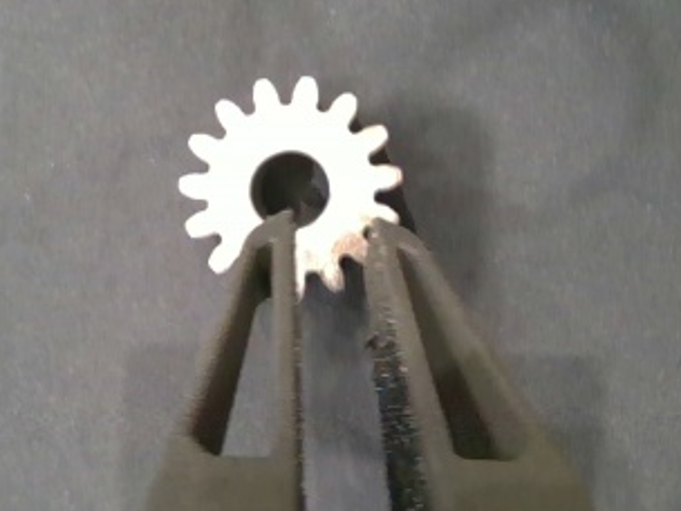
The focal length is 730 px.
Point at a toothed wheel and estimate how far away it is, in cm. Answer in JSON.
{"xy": [294, 137], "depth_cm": 14.1}
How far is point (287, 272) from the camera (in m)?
0.11
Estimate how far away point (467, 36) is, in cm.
15.9
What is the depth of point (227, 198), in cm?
14.2
